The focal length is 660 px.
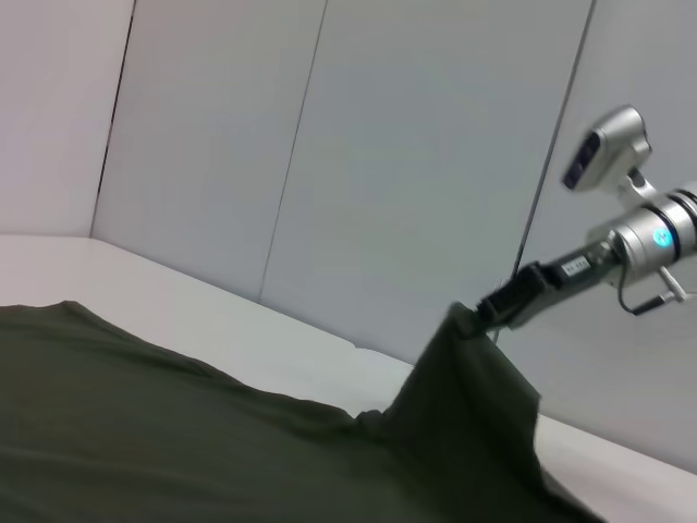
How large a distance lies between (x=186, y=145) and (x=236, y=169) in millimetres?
110

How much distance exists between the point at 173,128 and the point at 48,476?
0.790m

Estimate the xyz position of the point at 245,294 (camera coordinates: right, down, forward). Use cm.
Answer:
(-15.6, 4.7, 108.1)

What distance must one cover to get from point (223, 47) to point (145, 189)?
11.01 inches

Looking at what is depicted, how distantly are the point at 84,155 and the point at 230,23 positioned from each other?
343mm

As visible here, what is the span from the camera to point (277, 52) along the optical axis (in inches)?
40.61

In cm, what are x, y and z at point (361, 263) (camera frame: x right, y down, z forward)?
(2.9, -0.4, 98.0)

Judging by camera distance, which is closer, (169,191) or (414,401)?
(414,401)

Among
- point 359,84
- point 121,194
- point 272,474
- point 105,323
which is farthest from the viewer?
point 121,194

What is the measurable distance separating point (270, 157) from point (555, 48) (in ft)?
1.455

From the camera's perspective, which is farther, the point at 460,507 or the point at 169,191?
the point at 169,191

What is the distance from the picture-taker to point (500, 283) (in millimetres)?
888

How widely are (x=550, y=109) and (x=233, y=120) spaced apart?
1.621ft

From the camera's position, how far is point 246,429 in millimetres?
583

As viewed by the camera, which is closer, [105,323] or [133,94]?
[105,323]

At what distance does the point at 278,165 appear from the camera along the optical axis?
1.039m

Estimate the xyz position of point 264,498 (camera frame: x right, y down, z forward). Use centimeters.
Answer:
(-5.5, 16.6, 47.5)

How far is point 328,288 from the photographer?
1007mm

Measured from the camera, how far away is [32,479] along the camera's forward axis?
428 millimetres

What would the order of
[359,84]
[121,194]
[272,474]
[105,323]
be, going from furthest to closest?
[121,194] > [359,84] > [105,323] > [272,474]

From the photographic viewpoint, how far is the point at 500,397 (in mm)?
569

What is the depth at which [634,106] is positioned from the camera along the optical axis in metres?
0.810

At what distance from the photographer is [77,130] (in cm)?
113.2
